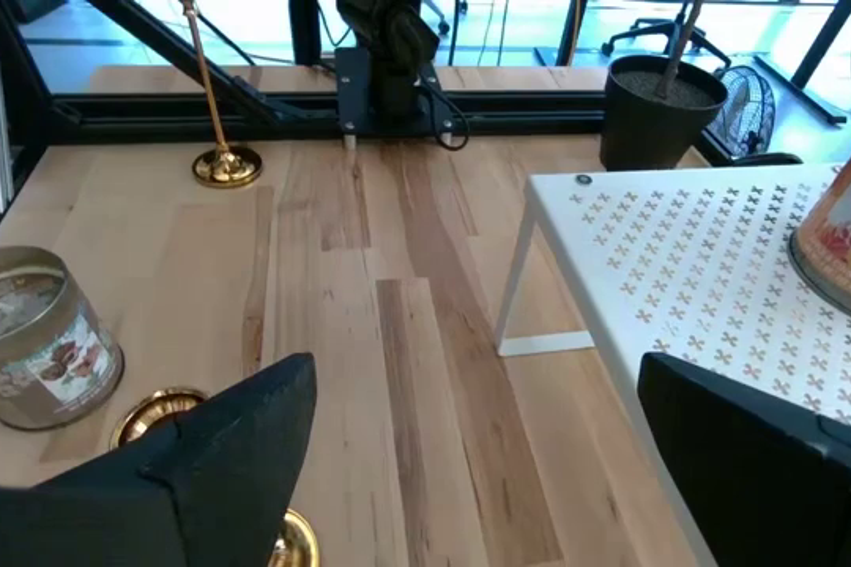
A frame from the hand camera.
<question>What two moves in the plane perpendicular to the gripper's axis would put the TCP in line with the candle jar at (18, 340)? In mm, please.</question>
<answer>Left by 236mm, down by 67mm.</answer>
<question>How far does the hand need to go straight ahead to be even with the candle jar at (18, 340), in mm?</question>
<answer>About 144mm.</answer>
